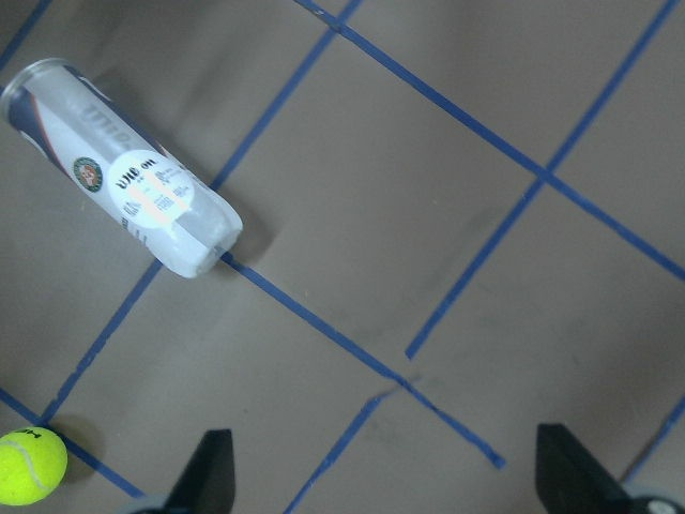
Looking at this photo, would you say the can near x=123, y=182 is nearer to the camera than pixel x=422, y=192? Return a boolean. True
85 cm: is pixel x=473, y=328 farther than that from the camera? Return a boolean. False
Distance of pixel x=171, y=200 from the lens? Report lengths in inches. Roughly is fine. 16 in.
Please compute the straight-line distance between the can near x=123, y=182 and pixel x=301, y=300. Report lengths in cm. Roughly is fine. 18 cm.
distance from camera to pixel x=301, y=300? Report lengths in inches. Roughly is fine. 18 in.
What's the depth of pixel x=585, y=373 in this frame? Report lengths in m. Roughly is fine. 0.47 m.
